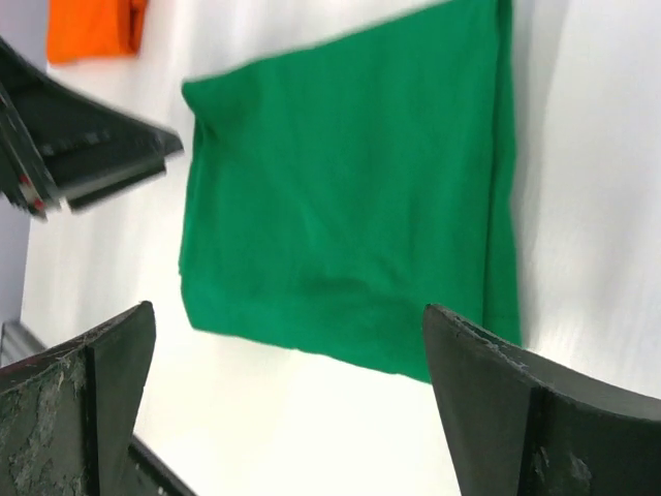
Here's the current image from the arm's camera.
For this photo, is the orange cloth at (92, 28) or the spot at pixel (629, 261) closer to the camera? The spot at pixel (629, 261)
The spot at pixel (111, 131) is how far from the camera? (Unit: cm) 25 centimetres
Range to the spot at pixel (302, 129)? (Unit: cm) 32 centimetres
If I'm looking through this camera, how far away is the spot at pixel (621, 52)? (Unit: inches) 8 inches
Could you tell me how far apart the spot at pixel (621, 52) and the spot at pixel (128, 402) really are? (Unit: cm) 25 centimetres
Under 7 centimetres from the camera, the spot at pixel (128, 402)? No
